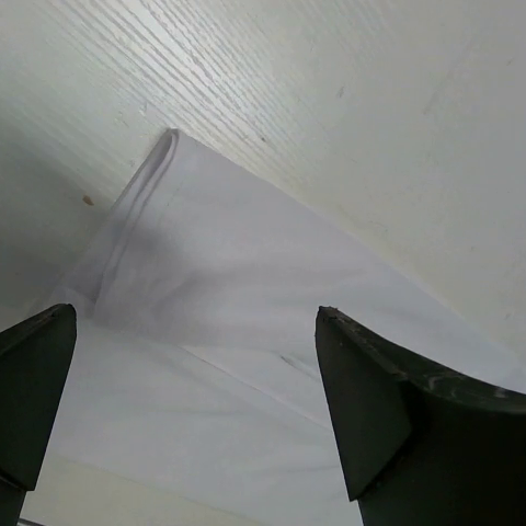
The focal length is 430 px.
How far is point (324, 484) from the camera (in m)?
0.374
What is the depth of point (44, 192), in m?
0.217
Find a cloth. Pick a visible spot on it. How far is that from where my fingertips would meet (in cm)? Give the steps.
Where the fingertips would meet: pixel (193, 315), depth: about 14.9 cm
Cloth: pixel (193, 397), depth: about 29.4 cm
Forward = object depth - fingertip depth = 29.4 - 14.9 = 14.5 cm
Right of the fingertips: about -0.5 cm
Down from the fingertips: about 7.2 cm
Total distance = sqrt(forward^2 + right^2 + down^2) = sqrt(14.5^2 + (-0.5)^2 + 7.2^2) = 16.2 cm
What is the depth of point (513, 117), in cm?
28.3
